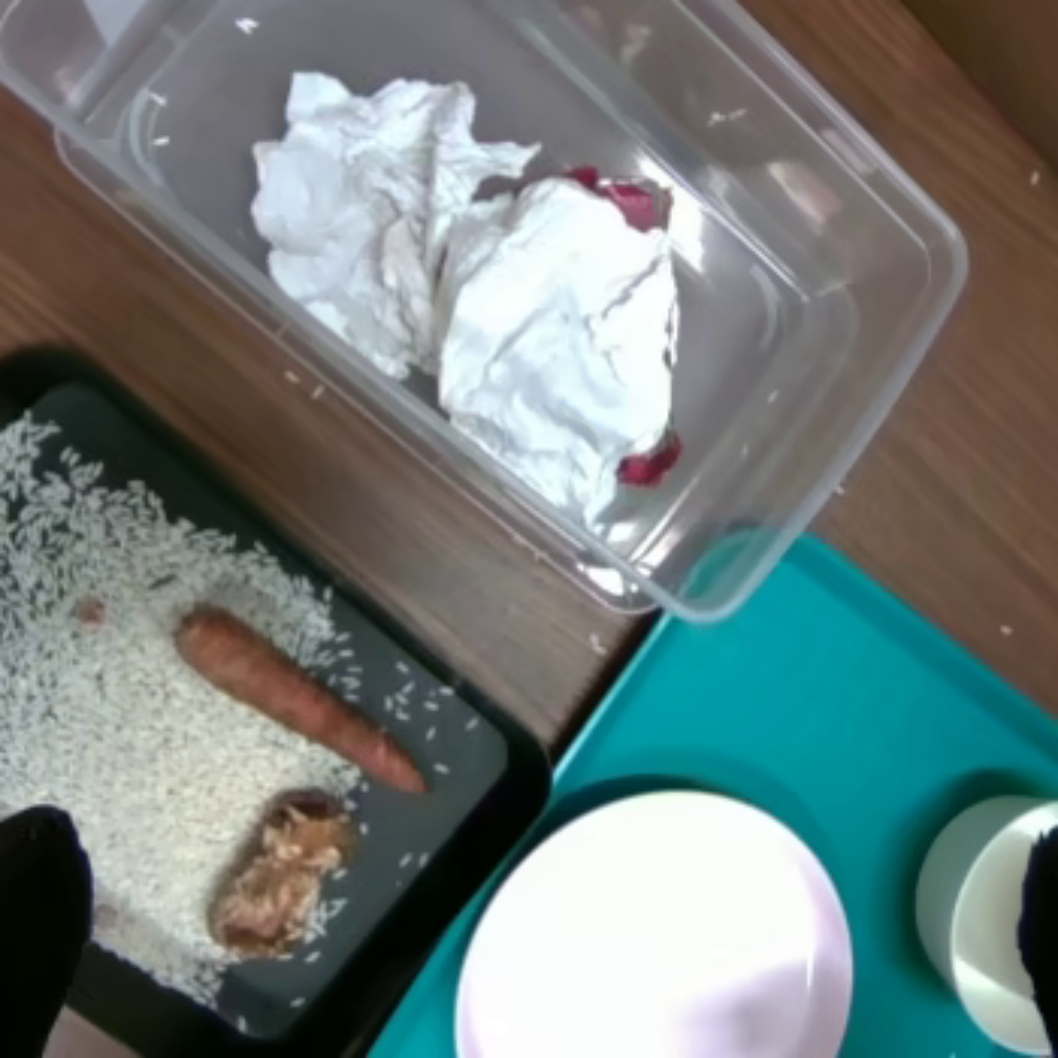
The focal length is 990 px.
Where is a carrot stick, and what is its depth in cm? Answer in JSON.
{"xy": [231, 651], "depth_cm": 38.4}
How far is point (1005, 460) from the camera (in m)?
0.501
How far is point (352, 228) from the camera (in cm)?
39.9
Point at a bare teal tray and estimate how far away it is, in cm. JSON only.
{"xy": [814, 708], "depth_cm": 47.4}
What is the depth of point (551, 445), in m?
0.401
